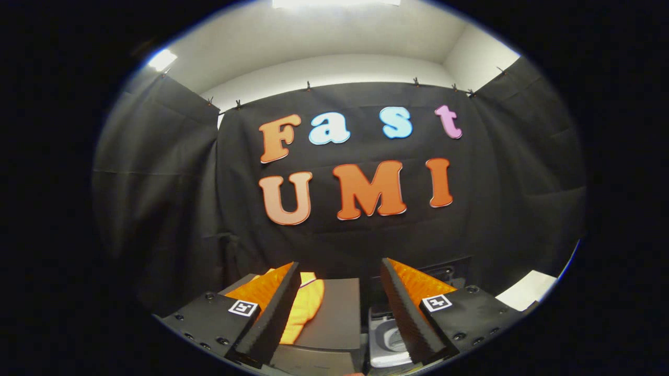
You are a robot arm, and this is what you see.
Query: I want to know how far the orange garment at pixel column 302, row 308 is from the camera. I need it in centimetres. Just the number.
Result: 31.1
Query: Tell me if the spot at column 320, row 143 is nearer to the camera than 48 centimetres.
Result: no
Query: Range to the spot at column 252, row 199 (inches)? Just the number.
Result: 35.0
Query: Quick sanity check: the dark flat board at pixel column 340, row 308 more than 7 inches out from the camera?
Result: yes
